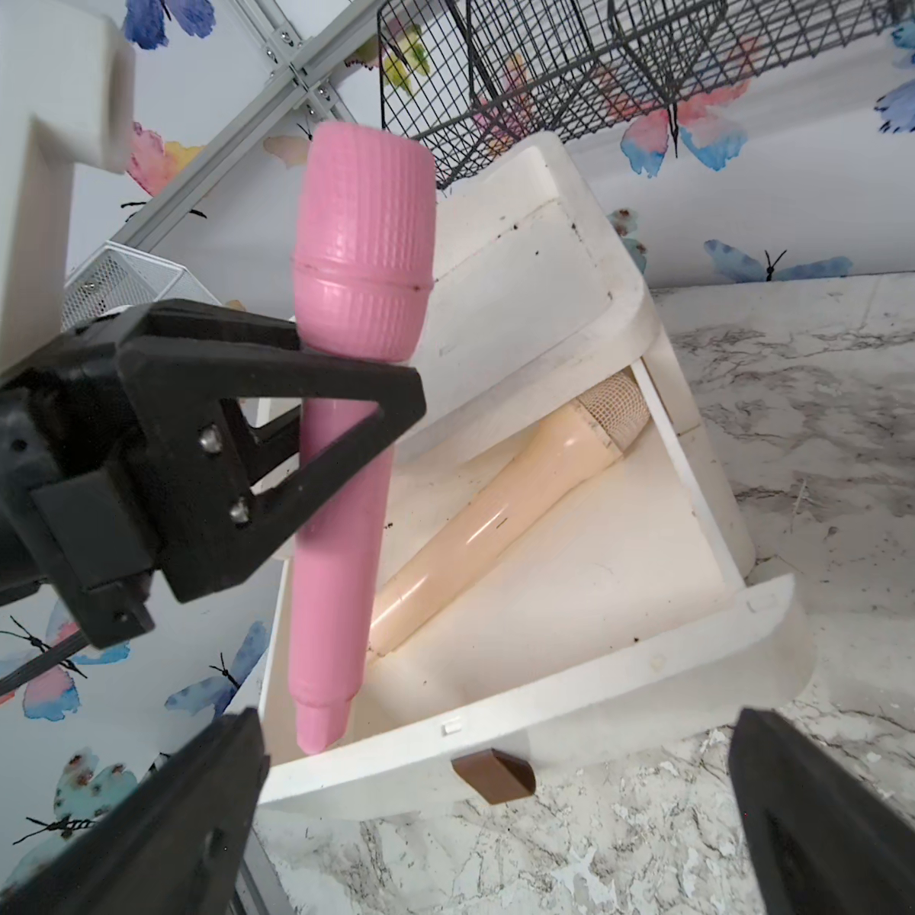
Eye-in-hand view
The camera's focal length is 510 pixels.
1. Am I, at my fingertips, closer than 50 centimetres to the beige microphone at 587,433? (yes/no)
yes
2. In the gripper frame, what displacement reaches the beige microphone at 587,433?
right 5.5 centimetres, then down 2.6 centimetres, then forward 19.0 centimetres
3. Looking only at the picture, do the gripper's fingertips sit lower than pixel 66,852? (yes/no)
no
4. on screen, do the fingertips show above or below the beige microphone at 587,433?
below
